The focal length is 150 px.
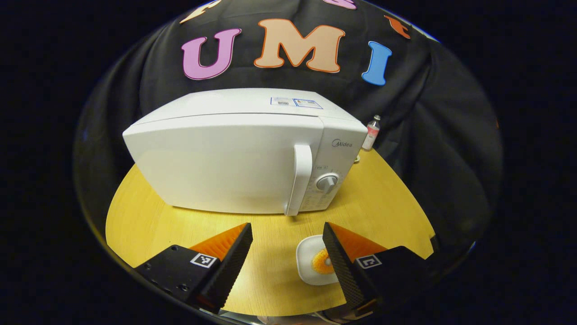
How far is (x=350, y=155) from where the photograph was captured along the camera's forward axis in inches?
8.79

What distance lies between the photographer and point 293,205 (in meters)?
0.24

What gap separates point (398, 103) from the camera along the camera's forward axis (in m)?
0.63

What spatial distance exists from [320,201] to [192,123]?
29.8 cm

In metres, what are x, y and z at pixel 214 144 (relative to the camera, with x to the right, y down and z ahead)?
(-0.102, -0.031, 0.179)

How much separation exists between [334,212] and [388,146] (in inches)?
33.20

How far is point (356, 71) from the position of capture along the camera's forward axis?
508mm

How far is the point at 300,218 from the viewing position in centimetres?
32.6

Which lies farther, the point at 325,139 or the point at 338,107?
the point at 338,107

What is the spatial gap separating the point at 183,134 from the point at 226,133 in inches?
2.66

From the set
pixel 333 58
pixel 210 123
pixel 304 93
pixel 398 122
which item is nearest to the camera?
pixel 210 123

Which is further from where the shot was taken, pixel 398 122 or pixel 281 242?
pixel 398 122

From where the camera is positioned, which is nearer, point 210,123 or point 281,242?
point 210,123

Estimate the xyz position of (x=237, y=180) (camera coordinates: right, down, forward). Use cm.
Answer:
(-8.5, 3.1, 22.7)

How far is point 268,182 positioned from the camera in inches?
9.39

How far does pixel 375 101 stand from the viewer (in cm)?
62.2

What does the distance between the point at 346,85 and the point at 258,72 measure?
0.41 meters

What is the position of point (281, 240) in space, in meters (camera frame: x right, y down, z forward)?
(-0.017, 0.189, 0.275)

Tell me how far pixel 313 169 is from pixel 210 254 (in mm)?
199

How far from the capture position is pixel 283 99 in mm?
260

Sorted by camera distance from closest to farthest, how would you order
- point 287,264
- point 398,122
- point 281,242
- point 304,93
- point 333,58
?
point 287,264, point 281,242, point 304,93, point 333,58, point 398,122

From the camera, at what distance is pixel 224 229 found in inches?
10.71

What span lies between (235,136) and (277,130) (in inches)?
2.23
